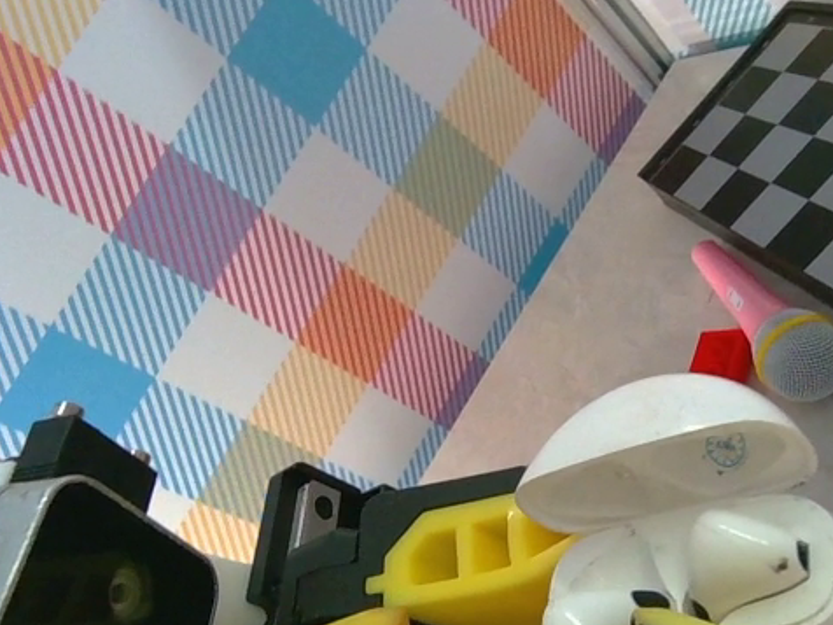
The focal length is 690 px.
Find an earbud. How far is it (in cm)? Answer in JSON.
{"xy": [744, 561], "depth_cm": 9.2}
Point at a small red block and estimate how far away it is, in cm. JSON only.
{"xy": [723, 354], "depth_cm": 45.1}
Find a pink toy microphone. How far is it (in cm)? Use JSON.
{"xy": [802, 356], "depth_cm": 38.7}
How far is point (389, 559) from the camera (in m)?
0.135
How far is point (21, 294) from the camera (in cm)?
53.3
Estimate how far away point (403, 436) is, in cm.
73.1
